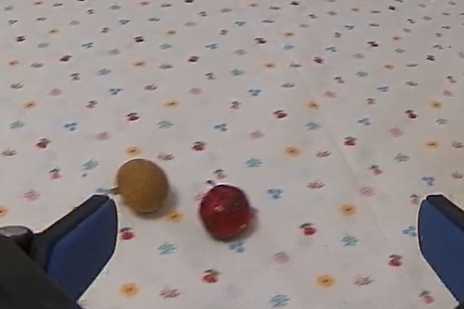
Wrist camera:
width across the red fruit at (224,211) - 2.3 cm
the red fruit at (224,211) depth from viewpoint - 24.7 cm
